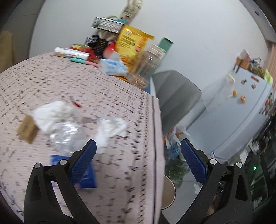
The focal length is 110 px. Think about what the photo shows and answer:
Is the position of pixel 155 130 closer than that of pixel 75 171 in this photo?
No

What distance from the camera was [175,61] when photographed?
33.58 inches

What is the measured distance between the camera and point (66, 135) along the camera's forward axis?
159mm

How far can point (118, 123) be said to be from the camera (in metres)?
0.279

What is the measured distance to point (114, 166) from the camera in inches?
7.25

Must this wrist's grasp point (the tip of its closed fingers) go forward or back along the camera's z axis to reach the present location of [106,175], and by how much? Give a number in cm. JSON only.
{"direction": "forward", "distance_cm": 3.2}

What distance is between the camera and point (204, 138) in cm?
90.4

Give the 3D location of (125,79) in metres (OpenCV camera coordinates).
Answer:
(-0.065, -0.165, 0.540)

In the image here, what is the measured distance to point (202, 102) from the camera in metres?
1.047

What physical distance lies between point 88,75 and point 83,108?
0.651 feet

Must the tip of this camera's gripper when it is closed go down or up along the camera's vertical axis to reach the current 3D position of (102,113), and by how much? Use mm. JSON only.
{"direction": "up", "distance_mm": 26}

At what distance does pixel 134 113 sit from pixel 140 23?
84.0cm

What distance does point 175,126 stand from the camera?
117.1 centimetres

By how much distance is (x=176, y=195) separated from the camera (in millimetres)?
859

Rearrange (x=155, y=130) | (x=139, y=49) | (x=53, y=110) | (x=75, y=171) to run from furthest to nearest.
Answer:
(x=139, y=49) > (x=155, y=130) > (x=53, y=110) > (x=75, y=171)

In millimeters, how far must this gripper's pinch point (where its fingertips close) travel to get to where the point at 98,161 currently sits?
107

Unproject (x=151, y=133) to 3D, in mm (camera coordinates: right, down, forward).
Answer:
(41, 69, 316)

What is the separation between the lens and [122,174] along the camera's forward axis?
0.180m

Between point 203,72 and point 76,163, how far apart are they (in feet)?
3.742

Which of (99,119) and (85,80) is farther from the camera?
(85,80)

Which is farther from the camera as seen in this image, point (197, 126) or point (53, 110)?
point (197, 126)

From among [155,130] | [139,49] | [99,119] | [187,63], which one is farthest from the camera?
[187,63]

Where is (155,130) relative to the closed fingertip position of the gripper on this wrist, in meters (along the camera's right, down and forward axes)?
(0.057, 0.029, 0.207)

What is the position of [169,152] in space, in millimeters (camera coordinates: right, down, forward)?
(330, 430, 998)

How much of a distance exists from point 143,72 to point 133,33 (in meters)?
0.296

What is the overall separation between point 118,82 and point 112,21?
1.904ft

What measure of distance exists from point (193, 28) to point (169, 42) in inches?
13.20
